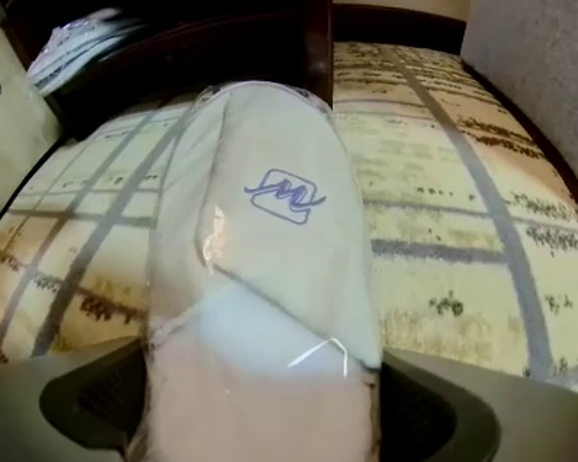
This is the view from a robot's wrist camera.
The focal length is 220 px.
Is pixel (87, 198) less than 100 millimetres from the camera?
No.
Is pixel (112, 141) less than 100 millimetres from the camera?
No.
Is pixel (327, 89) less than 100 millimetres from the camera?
No.
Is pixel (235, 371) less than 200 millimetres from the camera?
Yes.
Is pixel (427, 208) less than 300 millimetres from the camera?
Yes.
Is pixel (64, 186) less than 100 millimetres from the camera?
No.
